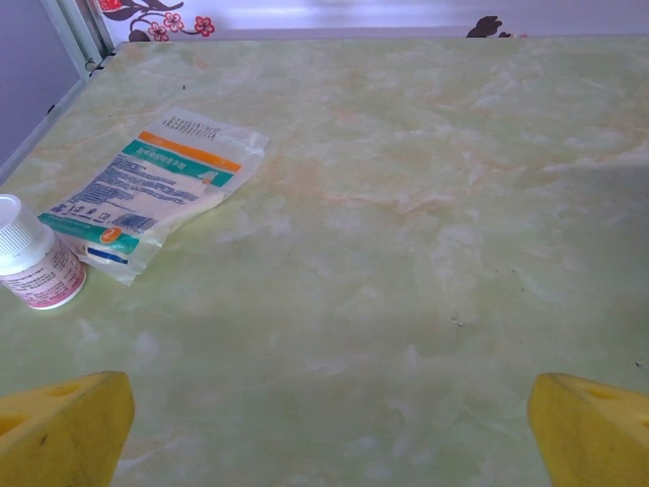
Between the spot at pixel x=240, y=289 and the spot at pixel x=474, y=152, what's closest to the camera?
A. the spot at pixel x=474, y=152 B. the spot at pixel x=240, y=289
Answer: B. the spot at pixel x=240, y=289
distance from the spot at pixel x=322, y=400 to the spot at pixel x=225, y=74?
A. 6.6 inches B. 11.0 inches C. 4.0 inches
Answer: B. 11.0 inches
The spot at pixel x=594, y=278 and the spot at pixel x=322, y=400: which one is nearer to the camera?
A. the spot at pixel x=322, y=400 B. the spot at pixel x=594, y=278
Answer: A. the spot at pixel x=322, y=400
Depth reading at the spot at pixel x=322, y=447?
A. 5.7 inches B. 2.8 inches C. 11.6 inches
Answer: A. 5.7 inches
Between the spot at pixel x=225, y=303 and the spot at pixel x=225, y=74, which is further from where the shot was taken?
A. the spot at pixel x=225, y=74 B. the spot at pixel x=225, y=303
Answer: A. the spot at pixel x=225, y=74
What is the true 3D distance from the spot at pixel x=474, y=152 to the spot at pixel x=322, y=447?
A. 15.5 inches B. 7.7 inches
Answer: B. 7.7 inches
